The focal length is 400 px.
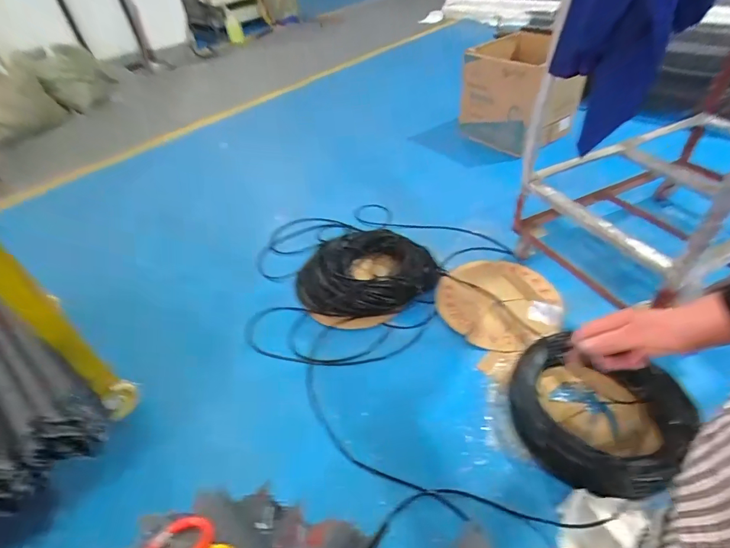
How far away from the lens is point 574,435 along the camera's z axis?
3.656 ft

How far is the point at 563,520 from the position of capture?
1.00 m

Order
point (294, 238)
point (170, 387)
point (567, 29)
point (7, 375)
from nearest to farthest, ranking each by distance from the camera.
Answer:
point (7, 375)
point (567, 29)
point (170, 387)
point (294, 238)

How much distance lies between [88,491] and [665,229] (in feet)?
8.25

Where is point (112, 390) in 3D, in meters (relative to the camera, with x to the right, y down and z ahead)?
(-0.798, 0.369, 1.259)

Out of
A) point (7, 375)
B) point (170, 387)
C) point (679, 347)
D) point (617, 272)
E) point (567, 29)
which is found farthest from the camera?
point (617, 272)

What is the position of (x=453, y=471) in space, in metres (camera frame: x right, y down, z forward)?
(0.250, 0.560, 1.128)

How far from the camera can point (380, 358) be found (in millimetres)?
1422

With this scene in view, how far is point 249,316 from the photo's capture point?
1563mm

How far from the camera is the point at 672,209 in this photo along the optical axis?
189.2 cm

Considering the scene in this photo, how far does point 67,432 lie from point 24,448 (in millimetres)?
86

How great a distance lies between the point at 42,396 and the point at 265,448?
23.37 inches

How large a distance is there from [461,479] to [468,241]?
3.449 feet

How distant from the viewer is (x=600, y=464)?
1029 millimetres

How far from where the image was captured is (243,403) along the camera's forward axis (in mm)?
1348

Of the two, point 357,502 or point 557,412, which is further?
point 557,412

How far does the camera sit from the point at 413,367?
4.534ft

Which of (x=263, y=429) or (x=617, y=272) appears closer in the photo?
(x=263, y=429)

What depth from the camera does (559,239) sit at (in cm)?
160.1

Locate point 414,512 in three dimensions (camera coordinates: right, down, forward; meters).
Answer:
(0.131, 0.631, 1.056)

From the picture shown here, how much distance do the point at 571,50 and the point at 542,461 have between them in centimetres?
110.4

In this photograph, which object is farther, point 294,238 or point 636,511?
point 294,238

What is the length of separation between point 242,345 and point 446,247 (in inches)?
38.47
